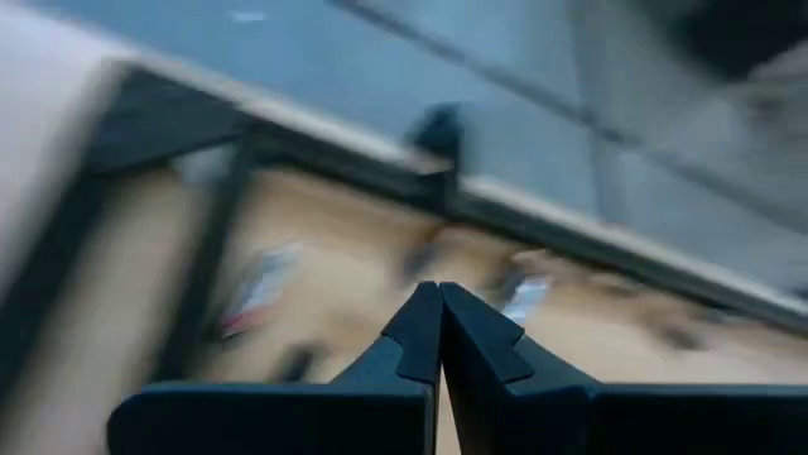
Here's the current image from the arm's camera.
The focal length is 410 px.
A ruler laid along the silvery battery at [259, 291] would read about 54 mm.
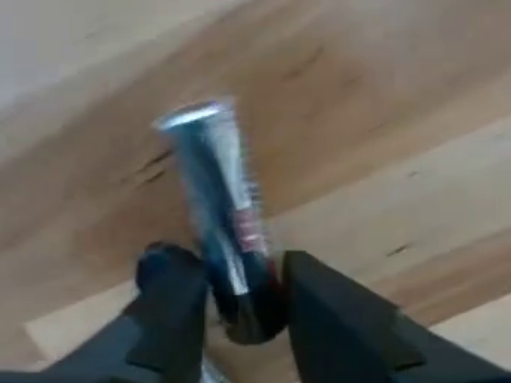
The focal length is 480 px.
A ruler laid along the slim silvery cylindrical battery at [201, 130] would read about 49 mm.
